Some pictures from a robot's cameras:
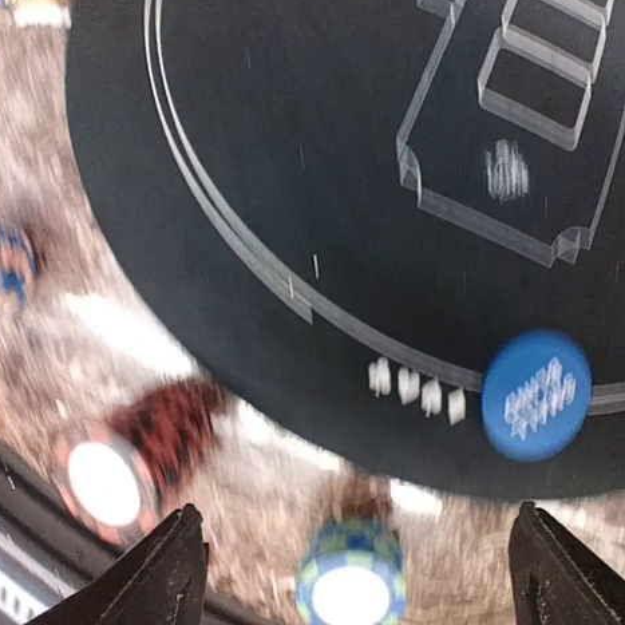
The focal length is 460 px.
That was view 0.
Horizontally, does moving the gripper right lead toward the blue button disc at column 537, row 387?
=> yep
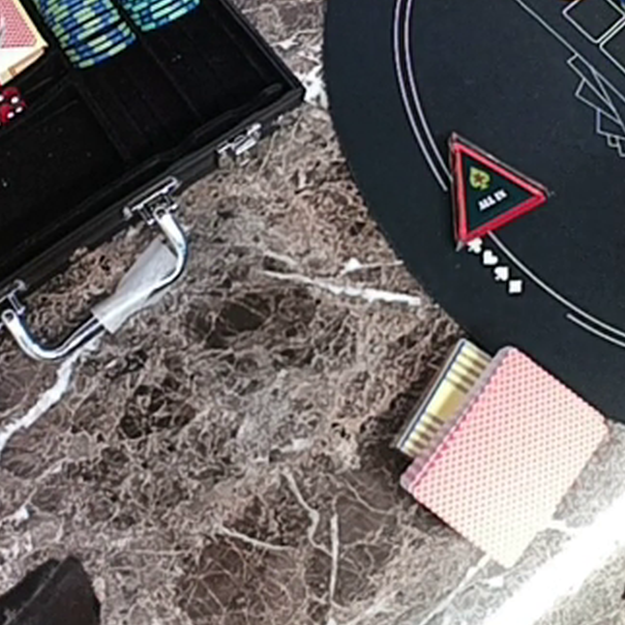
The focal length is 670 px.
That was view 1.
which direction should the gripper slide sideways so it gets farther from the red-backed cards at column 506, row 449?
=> left
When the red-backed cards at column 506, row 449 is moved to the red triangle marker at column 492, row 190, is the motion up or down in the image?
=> up
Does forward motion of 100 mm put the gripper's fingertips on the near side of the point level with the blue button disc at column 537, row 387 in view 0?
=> nope
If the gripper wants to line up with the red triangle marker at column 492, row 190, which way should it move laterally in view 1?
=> right
